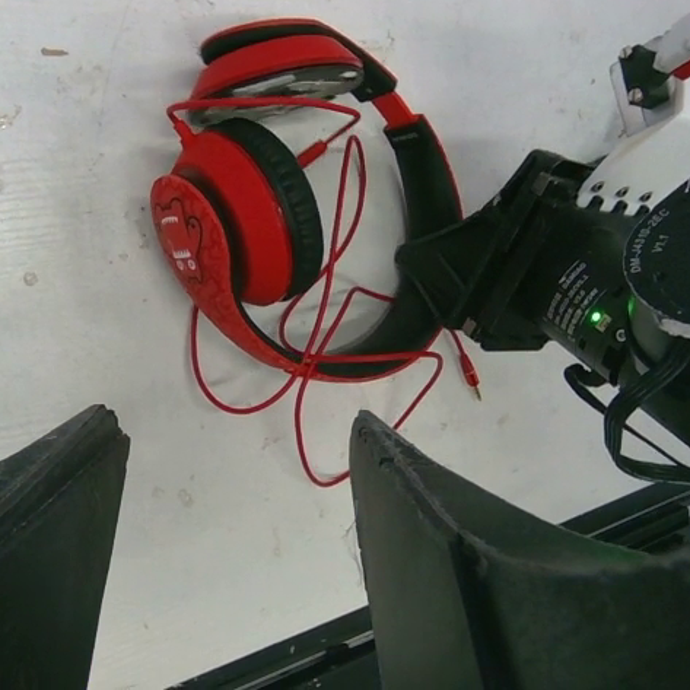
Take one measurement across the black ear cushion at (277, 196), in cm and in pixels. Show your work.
Actual span ≈ 8.0 cm
Opposite edges: (243, 119), (315, 279)
Span in pixels = √((315 - 243)² + (279 - 119)²) = 175 px
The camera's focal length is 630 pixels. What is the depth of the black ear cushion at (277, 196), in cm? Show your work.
Distance from the camera = focal length × actual span / span in pixels = 630 × 8.0 / 175 = 28.8 cm
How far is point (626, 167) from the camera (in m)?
0.28
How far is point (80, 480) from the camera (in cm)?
11.3
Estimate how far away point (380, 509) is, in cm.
10.8
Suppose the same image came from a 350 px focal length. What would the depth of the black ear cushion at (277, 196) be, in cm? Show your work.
Distance from the camera = focal length × actual span / span in pixels = 350 × 8.0 / 175 = 16.0 cm
